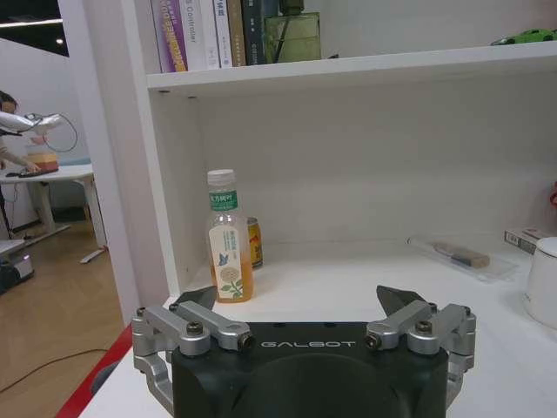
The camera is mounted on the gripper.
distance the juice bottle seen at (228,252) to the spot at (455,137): 521 mm
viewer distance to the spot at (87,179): 2760 mm
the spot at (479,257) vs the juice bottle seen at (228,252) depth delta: 93 mm
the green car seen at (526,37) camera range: 473 mm
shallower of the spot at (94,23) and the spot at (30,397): The spot at (94,23)
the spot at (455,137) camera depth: 698 mm
